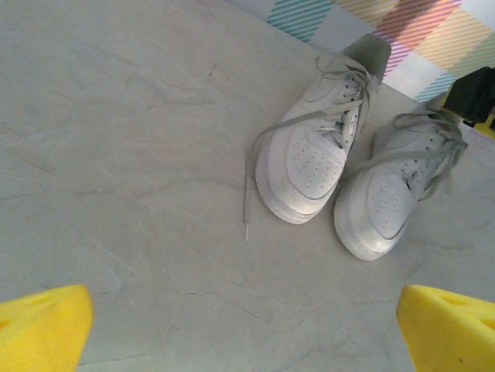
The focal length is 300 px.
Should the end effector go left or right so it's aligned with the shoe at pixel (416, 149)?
Right.
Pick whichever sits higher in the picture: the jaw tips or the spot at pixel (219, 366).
The jaw tips.
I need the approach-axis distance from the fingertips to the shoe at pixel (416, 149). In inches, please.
11.9 in.
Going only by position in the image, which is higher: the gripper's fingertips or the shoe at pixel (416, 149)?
The shoe at pixel (416, 149).
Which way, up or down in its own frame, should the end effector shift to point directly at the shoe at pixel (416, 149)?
Down.
